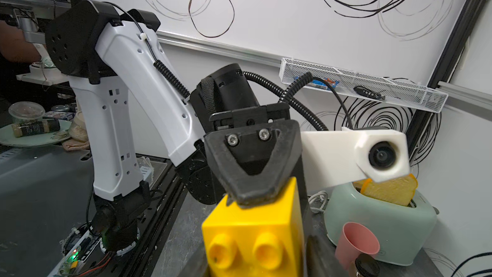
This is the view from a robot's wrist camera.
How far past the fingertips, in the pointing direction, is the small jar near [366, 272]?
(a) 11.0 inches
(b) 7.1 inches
(b)

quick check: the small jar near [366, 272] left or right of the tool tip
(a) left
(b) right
(b)

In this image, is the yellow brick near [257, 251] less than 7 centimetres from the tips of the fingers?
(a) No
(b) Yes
(b)

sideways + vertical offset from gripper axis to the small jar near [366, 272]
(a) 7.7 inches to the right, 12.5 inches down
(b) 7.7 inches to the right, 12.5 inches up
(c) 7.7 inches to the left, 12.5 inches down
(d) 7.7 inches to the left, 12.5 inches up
(a)

